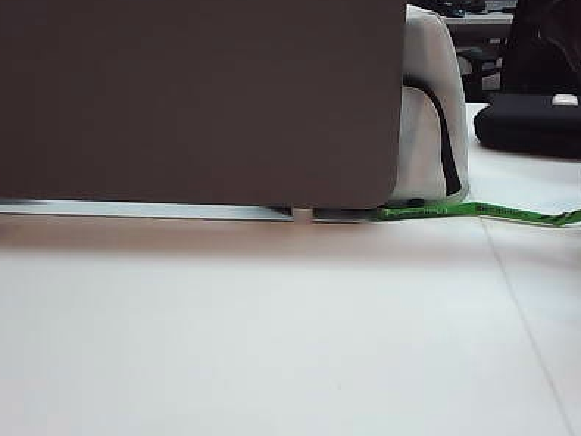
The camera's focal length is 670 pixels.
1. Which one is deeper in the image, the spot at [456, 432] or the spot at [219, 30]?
The spot at [219, 30].
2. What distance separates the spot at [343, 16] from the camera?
About 25.5 inches.
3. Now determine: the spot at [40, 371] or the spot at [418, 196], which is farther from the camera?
The spot at [418, 196].
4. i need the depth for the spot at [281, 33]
About 26.0 inches.
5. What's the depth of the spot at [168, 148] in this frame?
About 28.2 inches.
